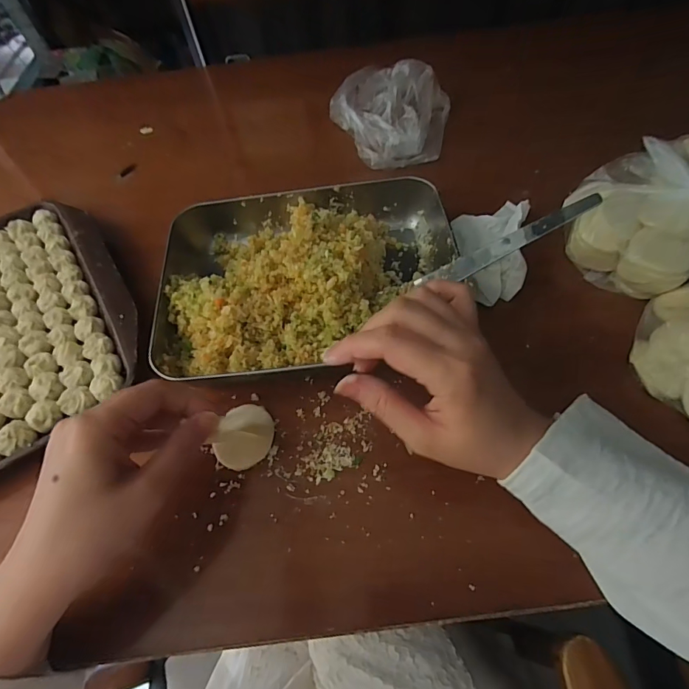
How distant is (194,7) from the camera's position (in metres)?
0.688

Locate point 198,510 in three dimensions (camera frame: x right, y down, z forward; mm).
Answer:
(-105, 120, 307)

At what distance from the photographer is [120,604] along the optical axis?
28.0 cm

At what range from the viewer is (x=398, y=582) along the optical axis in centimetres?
27.6

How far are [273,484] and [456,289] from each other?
0.625 ft

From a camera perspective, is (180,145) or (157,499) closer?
(157,499)

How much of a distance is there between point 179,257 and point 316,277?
5.97 inches

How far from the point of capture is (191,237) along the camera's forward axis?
1.369 feet

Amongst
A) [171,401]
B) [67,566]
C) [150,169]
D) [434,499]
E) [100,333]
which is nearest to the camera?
[67,566]

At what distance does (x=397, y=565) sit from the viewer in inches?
11.05

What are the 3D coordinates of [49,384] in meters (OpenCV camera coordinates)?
(-0.246, 0.034, 0.355)

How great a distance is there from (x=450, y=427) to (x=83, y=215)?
43.5 centimetres

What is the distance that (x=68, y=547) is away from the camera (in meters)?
0.221

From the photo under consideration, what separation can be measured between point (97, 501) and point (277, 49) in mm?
815

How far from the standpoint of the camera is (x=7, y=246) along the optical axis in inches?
17.71

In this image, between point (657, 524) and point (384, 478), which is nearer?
point (657, 524)

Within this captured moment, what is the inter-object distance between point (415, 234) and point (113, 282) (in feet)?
0.961

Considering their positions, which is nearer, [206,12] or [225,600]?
[225,600]

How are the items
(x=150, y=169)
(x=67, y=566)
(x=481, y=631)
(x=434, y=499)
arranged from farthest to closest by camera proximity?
(x=150, y=169) > (x=481, y=631) > (x=434, y=499) > (x=67, y=566)

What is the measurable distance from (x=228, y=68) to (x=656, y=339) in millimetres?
802

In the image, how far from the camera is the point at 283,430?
33.4 cm

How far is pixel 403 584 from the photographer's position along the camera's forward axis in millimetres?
275

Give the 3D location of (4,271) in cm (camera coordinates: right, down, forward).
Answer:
(-34.5, -7.5, 43.2)
